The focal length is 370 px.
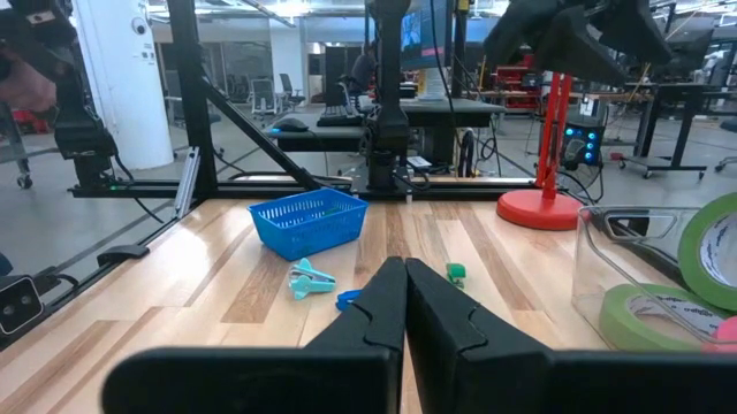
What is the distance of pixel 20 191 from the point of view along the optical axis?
11.317 ft

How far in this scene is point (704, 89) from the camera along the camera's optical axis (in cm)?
346.6

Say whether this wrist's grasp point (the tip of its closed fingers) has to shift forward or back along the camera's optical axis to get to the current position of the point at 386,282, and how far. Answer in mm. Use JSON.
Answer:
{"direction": "back", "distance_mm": 22}

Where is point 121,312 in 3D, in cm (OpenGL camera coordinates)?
(-27.1, -11.0, -40.1)

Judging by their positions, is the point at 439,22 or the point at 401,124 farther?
the point at 439,22

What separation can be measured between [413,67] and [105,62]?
3340 mm

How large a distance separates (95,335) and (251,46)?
14.258ft

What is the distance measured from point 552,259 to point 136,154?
3.923m

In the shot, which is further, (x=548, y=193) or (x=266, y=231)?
(x=548, y=193)

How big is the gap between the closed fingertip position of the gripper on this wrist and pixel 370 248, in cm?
44.5

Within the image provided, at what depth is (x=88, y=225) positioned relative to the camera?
272.0 centimetres

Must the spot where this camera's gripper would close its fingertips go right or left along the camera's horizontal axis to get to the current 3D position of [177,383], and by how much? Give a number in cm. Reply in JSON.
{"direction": "left", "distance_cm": 2.9}

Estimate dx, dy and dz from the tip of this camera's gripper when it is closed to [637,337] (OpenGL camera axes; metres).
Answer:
(0.225, -0.094, -0.219)

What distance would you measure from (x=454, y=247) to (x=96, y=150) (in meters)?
0.723

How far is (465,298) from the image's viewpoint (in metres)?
0.078

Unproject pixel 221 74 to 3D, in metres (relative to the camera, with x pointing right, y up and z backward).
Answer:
(-1.671, 1.520, -4.152)

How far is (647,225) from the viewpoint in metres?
0.478

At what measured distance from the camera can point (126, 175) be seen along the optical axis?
32.99 inches

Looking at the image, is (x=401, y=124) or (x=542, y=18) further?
(x=401, y=124)

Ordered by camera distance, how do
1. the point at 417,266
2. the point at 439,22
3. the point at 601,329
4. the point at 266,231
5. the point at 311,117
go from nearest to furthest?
the point at 417,266 → the point at 601,329 → the point at 266,231 → the point at 439,22 → the point at 311,117

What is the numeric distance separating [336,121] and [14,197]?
12.114ft

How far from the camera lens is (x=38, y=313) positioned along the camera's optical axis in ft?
1.243

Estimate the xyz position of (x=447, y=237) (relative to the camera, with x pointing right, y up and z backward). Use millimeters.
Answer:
(119, -42, -588)

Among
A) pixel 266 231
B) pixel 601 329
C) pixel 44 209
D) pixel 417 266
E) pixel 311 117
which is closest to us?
pixel 417 266

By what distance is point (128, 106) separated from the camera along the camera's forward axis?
337.9 cm

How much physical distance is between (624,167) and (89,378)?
471.6 centimetres

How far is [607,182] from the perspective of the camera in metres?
3.512
